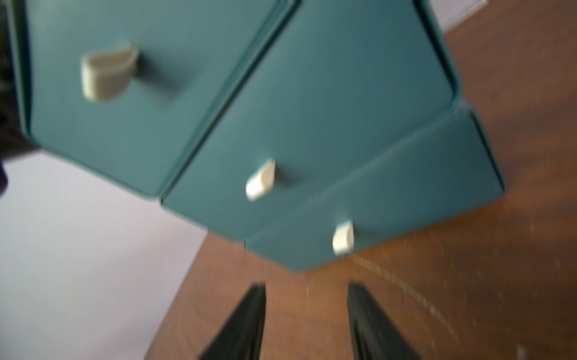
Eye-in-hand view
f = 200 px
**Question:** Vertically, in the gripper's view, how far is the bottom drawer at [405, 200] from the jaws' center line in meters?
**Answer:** Up: 0.021 metres.

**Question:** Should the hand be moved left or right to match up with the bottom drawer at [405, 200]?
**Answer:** Right.

